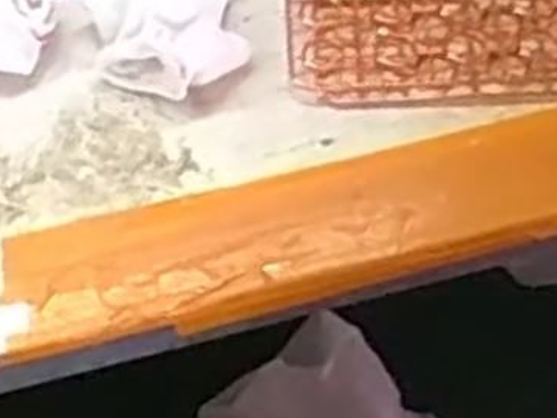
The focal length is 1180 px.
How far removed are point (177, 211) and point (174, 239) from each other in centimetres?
1.8

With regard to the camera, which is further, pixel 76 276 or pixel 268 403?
pixel 268 403

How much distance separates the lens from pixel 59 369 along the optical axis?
2.266 feet

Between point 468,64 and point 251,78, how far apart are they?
5.17 inches

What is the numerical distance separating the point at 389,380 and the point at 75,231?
590mm

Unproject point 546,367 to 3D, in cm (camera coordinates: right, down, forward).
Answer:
(27.3, 16.2, 123.5)

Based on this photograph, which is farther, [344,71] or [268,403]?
[268,403]

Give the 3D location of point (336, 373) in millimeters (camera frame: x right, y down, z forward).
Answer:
(58, 167, 1212)

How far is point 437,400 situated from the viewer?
1251 mm

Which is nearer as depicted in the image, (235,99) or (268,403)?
(235,99)

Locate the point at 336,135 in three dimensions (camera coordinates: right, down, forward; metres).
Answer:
(0.034, -0.044, 0.712)

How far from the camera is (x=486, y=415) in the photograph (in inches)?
49.53

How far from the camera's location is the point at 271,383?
1225 mm

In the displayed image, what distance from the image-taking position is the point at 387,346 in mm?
1225

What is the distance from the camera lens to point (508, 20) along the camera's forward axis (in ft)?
2.447

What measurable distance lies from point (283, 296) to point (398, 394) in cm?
55.0

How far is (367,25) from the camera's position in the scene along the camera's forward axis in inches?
29.30

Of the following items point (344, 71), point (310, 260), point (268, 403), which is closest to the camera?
point (310, 260)

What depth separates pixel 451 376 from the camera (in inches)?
48.85

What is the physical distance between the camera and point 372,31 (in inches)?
29.18

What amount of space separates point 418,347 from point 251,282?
0.596m

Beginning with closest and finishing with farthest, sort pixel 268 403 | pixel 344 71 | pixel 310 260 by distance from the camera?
pixel 310 260, pixel 344 71, pixel 268 403

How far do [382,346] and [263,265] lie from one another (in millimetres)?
587
